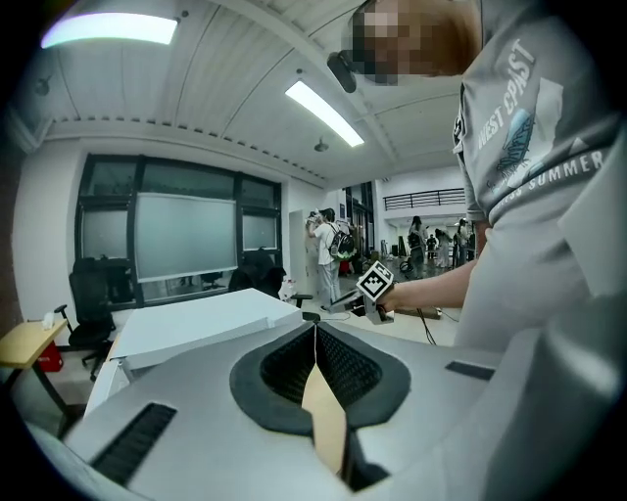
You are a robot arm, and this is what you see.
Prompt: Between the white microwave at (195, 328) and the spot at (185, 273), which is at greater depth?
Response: The spot at (185, 273) sits farther back.

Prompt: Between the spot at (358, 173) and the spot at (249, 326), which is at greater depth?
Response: The spot at (358, 173) sits farther back.

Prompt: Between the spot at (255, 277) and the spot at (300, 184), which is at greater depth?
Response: The spot at (300, 184) sits farther back.

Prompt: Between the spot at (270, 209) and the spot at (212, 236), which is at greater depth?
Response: The spot at (270, 209) sits farther back.

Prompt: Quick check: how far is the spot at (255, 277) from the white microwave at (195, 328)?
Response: My estimate is 0.94 metres.

